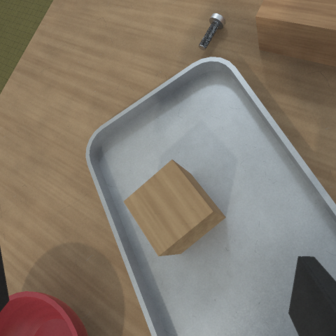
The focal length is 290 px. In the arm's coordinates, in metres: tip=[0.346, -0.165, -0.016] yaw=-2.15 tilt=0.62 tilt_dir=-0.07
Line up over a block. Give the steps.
Block: pixel (173, 210)
Going straight down, the gripper lands at: (205, 263)
Offset right in the picture ≈ -0.009 m
Offset up in the picture ≈ 0.028 m
Picture right, in the arm's axes = (cos(yaw), sin(yaw)) = (cos(-2.15), sin(-2.15)) = (-0.547, -0.837)
Picture up, in the arm's axes = (-sin(yaw), cos(yaw)) = (0.837, -0.547)
Move = offset right × picture right + offset up × picture up = -0.009 × (-0.547, -0.837) + 0.028 × (0.837, -0.547) = (0.028, -0.008) m
Target = tip + move = (0.346, -0.165) + (0.028, -0.008) = (0.374, -0.173) m
Distance to move = √(0.028² + (-0.008)²) = 0.029 m
Lined up already (within 0.02 m)? 0.029 ≥ 0.02, so no
